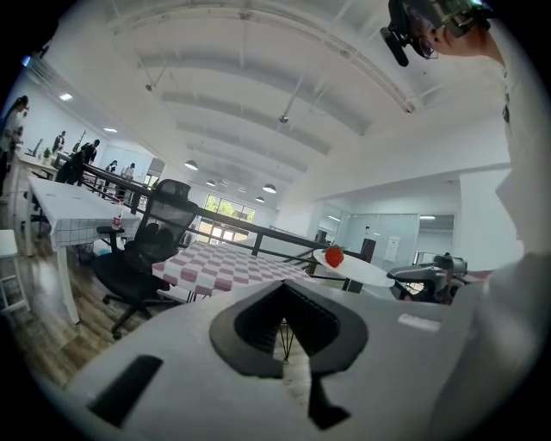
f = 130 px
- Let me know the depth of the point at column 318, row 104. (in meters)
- 2.18 m
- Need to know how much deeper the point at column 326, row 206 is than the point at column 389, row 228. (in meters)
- 1.65 m
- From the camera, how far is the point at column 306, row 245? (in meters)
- 1.60 m
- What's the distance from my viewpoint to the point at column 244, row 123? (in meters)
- 3.62 m
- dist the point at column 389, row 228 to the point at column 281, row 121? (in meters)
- 4.25 m
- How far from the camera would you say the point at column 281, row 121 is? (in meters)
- 2.24 m
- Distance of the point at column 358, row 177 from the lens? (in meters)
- 2.56 m
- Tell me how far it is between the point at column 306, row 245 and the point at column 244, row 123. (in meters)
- 4.29 m
